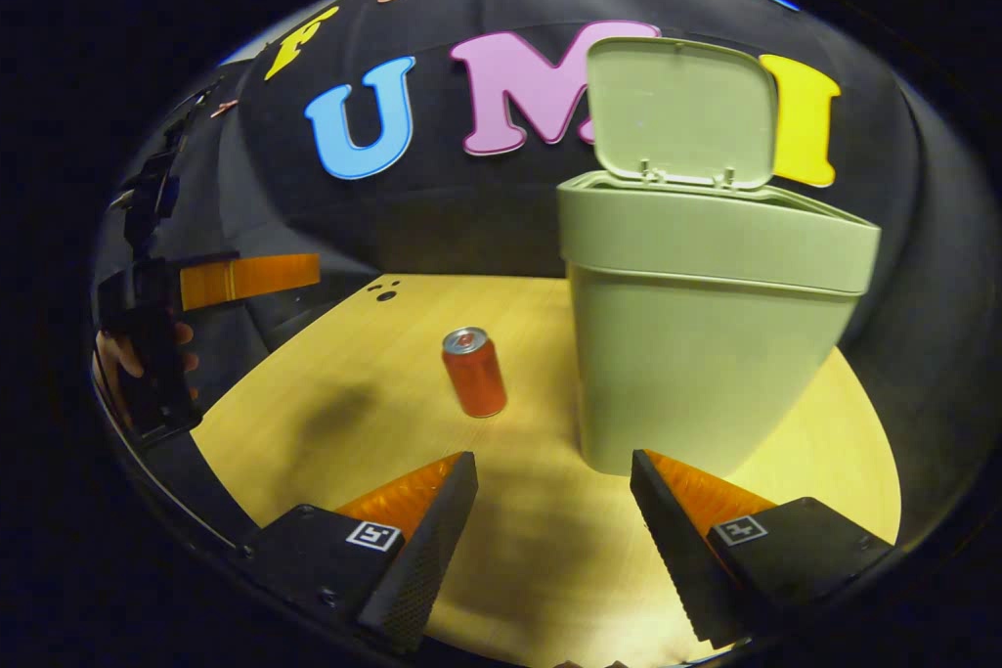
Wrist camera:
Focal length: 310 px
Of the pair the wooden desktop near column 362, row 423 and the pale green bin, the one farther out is the wooden desktop.
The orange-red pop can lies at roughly 33.8 centimetres from the camera.
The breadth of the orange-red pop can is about 6.0 centimetres.
